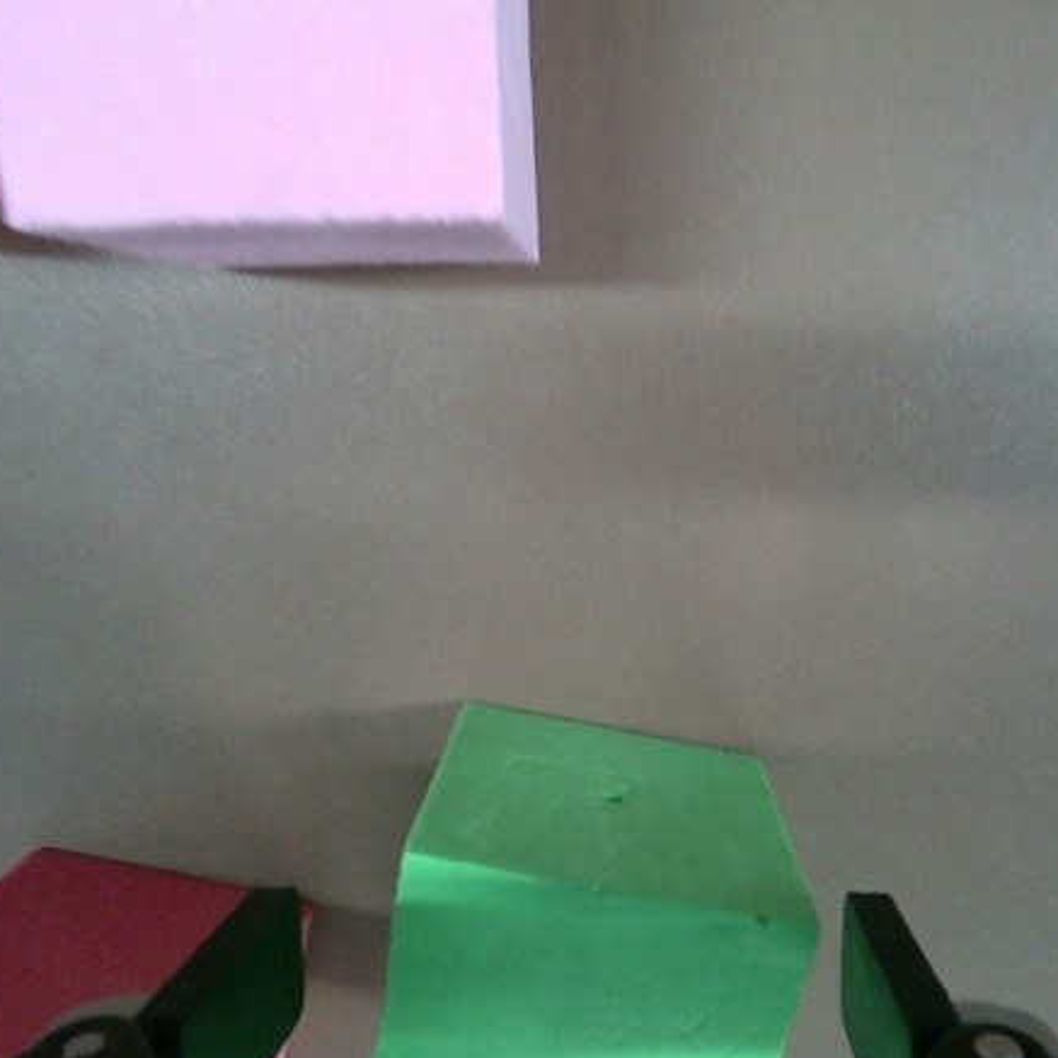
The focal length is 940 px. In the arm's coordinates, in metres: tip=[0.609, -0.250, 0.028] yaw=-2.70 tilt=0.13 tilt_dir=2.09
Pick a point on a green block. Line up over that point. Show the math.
Green block: pixel (604, 930)
Where the gripper would land: (571, 946)
Offset right in the image ≈ 0.006 m
Offset up in the image ≈ 0.020 m
Image right, in the arm's axes = (cos(yaw), sin(yaw)) = (cos(-2.70), sin(-2.70)) = (-0.904, -0.427)
Image up, in the arm's axes = (-sin(yaw), cos(yaw)) = (0.427, -0.904)
Move = offset right × image right + offset up × image up = 0.006 × (-0.904, -0.427) + 0.020 × (0.427, -0.904) = (0.003, -0.021) m
Target = tip + move = (0.609, -0.250) + (0.003, -0.021) = (0.612, -0.271) m
Length of the move = √(0.003² + (-0.021)²) = 0.021 m
Lined up to begin with (within 0.02 m)? 0.021 ≥ 0.02, so no
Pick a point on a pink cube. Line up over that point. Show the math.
Pink cube: pixel (182, 131)
Where the gripper would land: (571, 946)
Offset right in the image ≈ -0.039 m
Offset up in the image ≈ 0.126 m
Image right, in the arm's axes = (cos(yaw), sin(yaw)) = (cos(-2.70), sin(-2.70)) = (-0.904, -0.427)
Image up, in the arm's axes = (-sin(yaw), cos(yaw)) = (0.427, -0.904)
Move = offset right × image right + offset up × image up = -0.039 × (-0.904, -0.427) + 0.126 × (0.427, -0.904) = (0.089, -0.097) m
Target = tip + move = (0.609, -0.250) + (0.089, -0.097) = (0.698, -0.347) m
Length of the move = √(0.089² + (-0.097)²) = 0.132 m
Lined up to begin with (within 0.02 m)? 0.132 ≥ 0.02, so no
